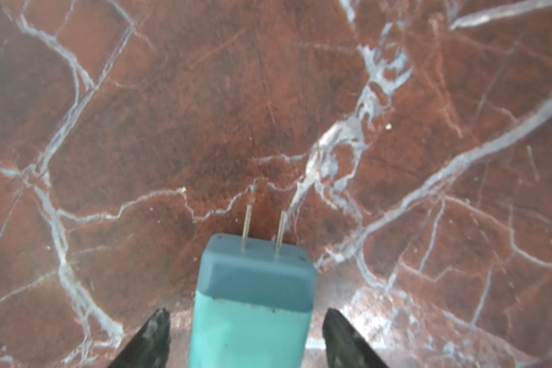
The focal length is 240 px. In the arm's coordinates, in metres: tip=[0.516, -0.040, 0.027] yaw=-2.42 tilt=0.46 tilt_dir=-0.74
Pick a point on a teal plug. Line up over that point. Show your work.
Teal plug: at (258, 276)
Going straight down, the gripper lands at: (240, 320)
Error right in the image ~ 0.007 m
Error up in the image ~ 0.020 m
Image right, in the arm's axes = (cos(yaw), sin(yaw)) = (cos(-2.42), sin(-2.42)) = (-0.751, -0.661)
Image up, in the arm's axes = (-sin(yaw), cos(yaw)) = (0.661, -0.751)
Move = error right * image right + error up * image up = 0.007 * (-0.751, -0.661) + 0.020 * (0.661, -0.751) = (0.008, -0.020) m
New position = tip + move = (0.516, -0.040) + (0.008, -0.020) = (0.524, -0.060) m
Length of the move = sqrt(0.008**2 + (-0.020)**2) = 0.022 m
Already lined up (within 0.02 m)? 0.022 >= 0.02, so no
